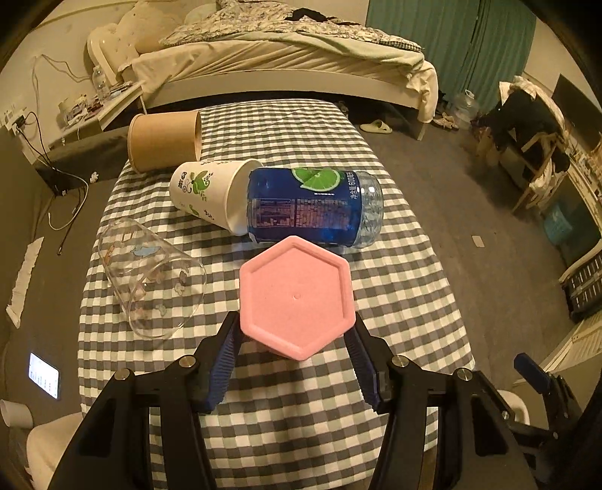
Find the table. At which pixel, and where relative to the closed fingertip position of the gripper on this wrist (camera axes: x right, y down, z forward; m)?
(395, 287), offset (0.098, -0.008, 0.072)

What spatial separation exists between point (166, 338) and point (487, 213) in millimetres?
1612

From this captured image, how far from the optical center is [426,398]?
0.053 meters

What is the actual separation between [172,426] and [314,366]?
5.41 inches

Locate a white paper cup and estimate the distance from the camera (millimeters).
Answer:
(211, 196), 178 millimeters

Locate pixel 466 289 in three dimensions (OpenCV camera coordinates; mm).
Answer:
(733, 129, 768)

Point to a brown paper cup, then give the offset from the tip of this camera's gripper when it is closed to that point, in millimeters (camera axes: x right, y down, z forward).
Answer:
(162, 141), offset (-155, -174, 89)

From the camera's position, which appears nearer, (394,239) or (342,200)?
(342,200)

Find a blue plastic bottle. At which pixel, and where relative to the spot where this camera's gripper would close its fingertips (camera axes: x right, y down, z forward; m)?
(312, 207), offset (0.016, -0.073, 0.041)

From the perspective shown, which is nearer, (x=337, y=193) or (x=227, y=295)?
(x=337, y=193)

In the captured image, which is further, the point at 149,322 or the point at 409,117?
the point at 409,117

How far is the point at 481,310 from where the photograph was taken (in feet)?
2.359

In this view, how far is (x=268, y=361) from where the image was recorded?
0.548 ft

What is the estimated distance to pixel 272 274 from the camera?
9.6cm

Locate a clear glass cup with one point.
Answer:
(151, 279)

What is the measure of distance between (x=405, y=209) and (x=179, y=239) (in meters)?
0.259

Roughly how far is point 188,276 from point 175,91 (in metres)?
1.351

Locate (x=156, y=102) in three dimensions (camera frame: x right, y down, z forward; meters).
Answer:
(-0.806, -0.925, 0.964)

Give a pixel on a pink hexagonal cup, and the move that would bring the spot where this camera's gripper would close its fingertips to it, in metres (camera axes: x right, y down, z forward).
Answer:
(296, 296), offset (0.002, -0.020, -0.039)

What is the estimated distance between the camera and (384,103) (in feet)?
4.853

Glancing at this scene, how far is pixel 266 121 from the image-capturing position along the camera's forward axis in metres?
0.344

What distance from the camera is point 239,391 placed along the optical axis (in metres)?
0.153

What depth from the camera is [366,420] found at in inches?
5.62
